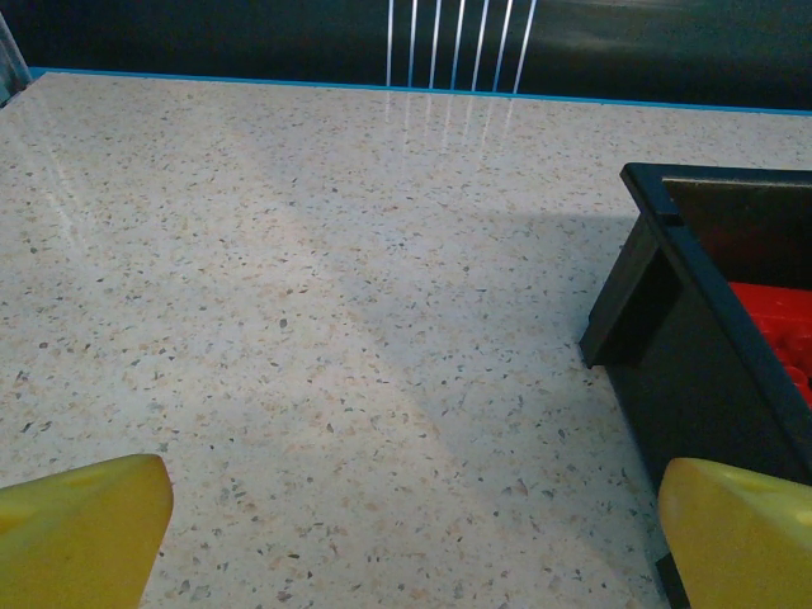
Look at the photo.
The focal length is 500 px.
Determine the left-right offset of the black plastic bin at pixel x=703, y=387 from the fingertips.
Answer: right 8.7 cm
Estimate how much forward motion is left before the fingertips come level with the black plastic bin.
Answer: 5.4 cm
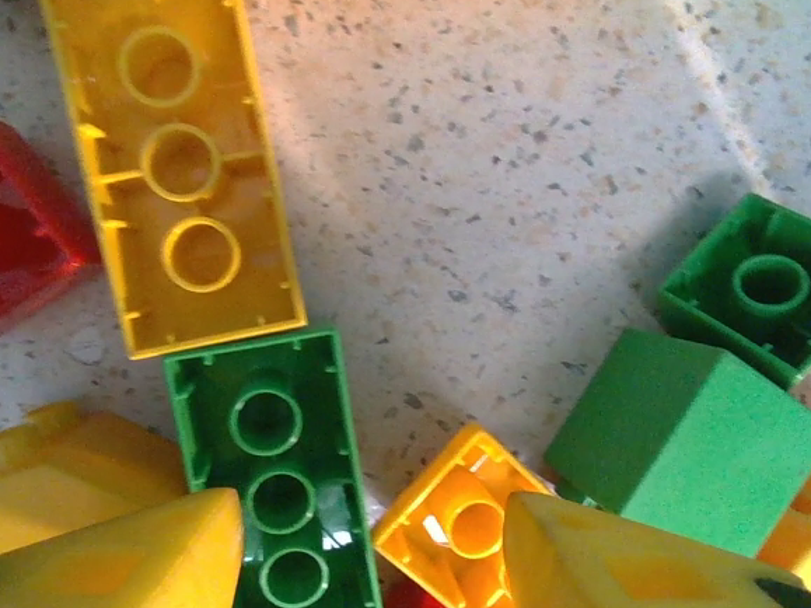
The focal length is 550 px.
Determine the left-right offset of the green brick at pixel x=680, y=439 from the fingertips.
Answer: right 5.9 cm
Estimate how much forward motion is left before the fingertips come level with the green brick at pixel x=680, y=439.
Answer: 1.5 cm
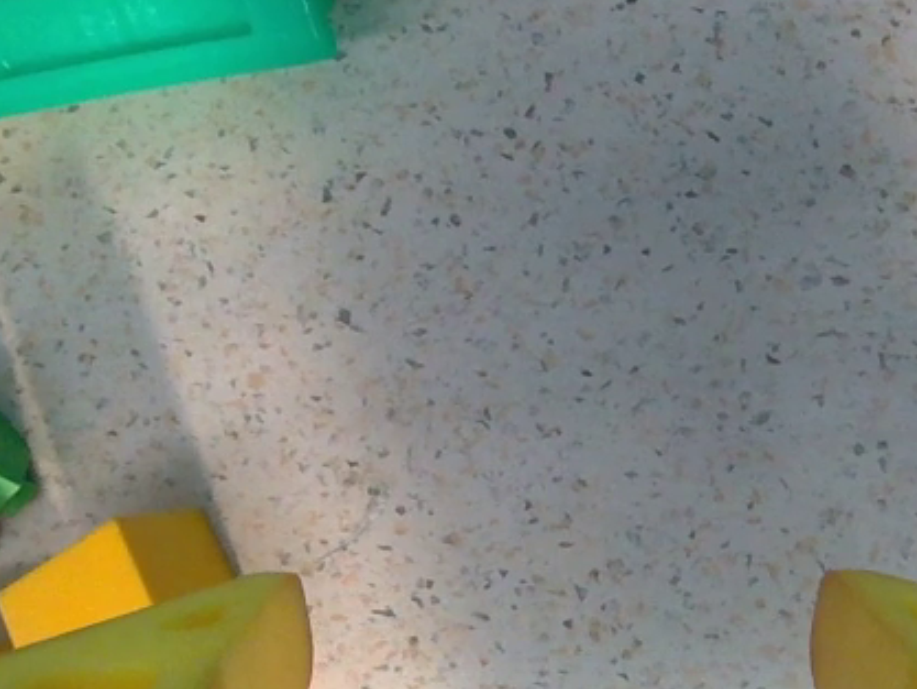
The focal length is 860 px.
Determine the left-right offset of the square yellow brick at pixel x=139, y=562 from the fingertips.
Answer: left 8.5 cm
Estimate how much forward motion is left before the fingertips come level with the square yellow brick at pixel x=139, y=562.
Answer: 6.4 cm
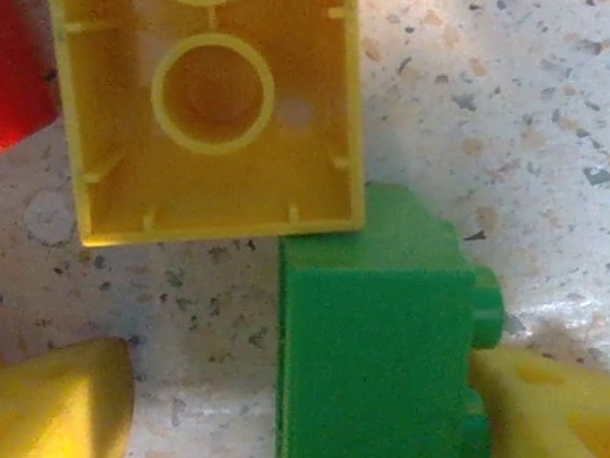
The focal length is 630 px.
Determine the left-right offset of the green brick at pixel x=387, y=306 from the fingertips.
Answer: right 1.0 cm
